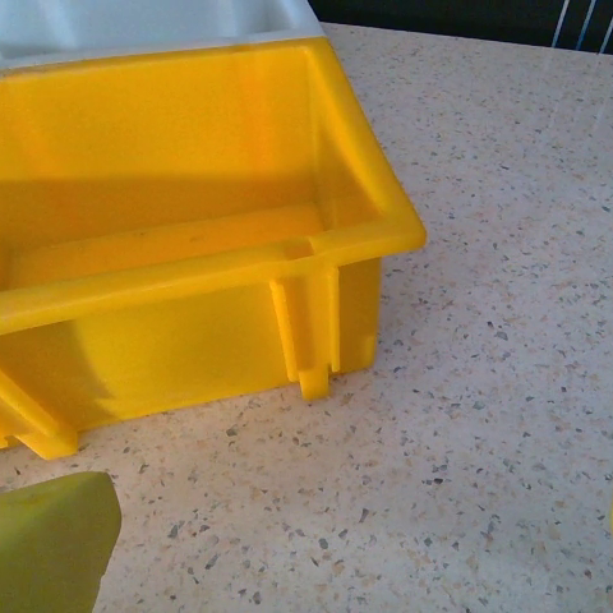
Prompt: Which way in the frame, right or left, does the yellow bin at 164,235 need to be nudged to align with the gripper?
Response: Right

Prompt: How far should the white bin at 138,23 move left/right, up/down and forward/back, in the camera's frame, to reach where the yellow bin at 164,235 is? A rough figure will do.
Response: Right 3 cm; down 13 cm; back 4 cm

